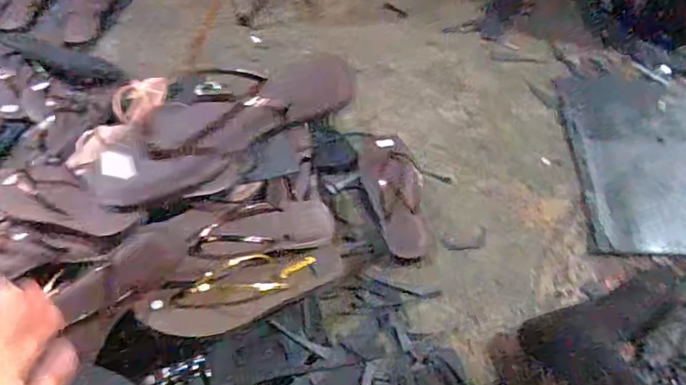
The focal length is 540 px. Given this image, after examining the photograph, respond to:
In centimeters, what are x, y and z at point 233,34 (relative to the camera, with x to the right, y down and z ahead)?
(-22.9, -33.2, 113.1)

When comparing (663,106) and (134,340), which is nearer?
(134,340)

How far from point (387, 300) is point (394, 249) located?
0.081 meters

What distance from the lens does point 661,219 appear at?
0.839 metres

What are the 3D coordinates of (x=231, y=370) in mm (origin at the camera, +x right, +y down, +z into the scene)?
(-129, 206, 625)

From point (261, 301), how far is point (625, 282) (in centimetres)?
50.9

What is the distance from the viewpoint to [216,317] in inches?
25.09

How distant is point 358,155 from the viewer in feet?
2.851

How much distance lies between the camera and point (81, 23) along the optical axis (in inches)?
45.89

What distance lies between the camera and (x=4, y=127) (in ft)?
3.133

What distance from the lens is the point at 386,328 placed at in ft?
2.314

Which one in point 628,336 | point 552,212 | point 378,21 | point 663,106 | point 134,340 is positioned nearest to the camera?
point 134,340

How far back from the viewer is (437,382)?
2.176 feet

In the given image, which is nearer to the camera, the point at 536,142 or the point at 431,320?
the point at 431,320

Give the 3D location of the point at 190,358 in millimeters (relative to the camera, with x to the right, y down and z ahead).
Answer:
(-172, 188, 609)

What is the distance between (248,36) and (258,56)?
64 mm

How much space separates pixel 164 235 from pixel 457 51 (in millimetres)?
730

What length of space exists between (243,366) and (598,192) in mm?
603

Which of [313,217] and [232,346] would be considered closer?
[232,346]

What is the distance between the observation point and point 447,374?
2.199ft

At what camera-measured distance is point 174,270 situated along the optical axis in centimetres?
63.0

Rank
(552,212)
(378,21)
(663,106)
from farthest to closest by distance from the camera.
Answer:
(378,21), (663,106), (552,212)

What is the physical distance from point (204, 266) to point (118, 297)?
99 mm
